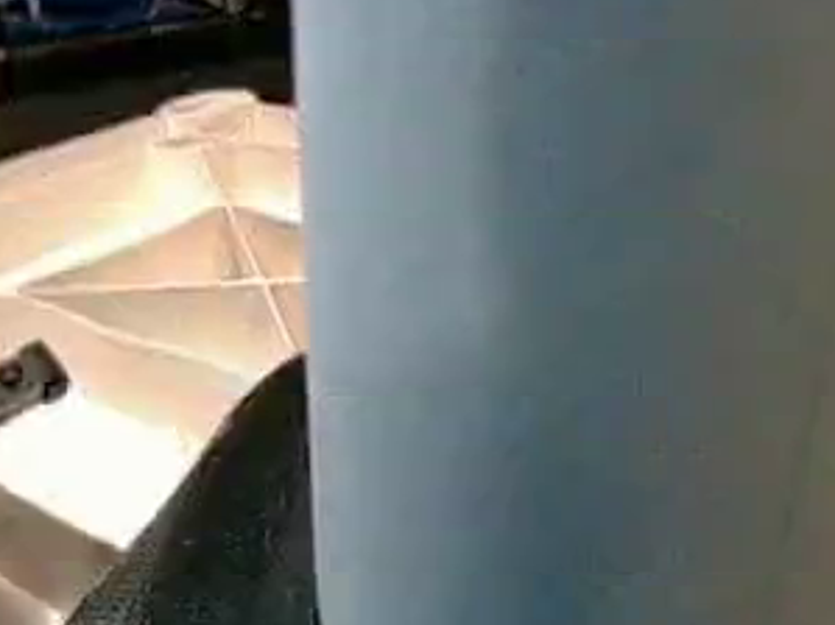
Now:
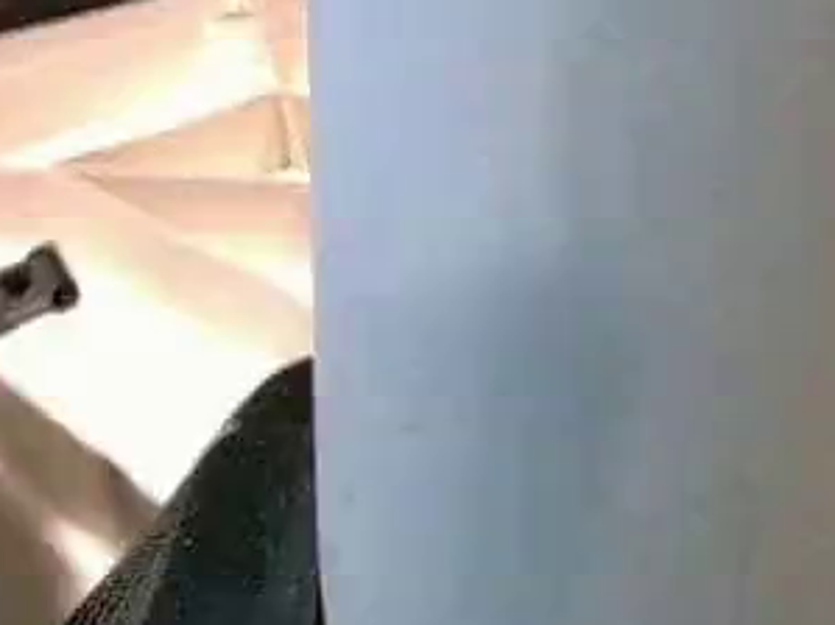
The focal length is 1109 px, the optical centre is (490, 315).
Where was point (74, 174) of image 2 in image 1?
[39, 296]
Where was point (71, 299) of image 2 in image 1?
[60, 389]
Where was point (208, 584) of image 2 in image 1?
on the gripper
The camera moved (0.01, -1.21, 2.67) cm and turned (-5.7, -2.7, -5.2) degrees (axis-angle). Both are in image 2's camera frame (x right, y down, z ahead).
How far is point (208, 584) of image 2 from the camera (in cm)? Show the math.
In image 1: it moves with the camera, so can't triangulate
Depth ≈ 6.9 cm
